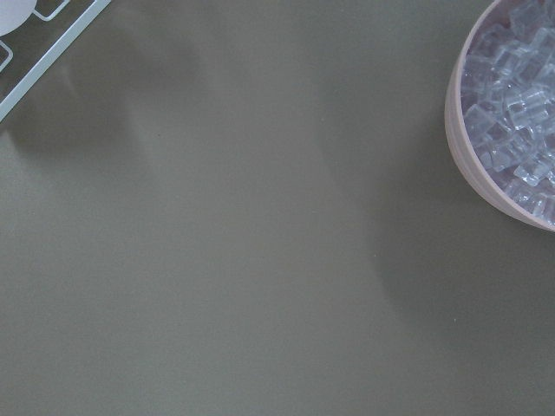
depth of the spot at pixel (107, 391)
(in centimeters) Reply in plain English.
The spot at pixel (107, 391) sits 36.3cm from the camera.
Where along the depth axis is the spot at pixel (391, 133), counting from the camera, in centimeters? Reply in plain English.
In this image, the depth of the spot at pixel (391, 133) is roughly 37.8cm.
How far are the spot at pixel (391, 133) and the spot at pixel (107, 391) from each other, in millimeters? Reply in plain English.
The spot at pixel (391, 133) and the spot at pixel (107, 391) sit about 351mm from each other.
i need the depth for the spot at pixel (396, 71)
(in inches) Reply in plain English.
In this image, the depth of the spot at pixel (396, 71) is roughly 15.1in.
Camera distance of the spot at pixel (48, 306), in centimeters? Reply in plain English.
From the viewpoint of this photo, the spot at pixel (48, 306) is 37.0cm away.
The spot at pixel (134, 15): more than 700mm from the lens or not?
nope
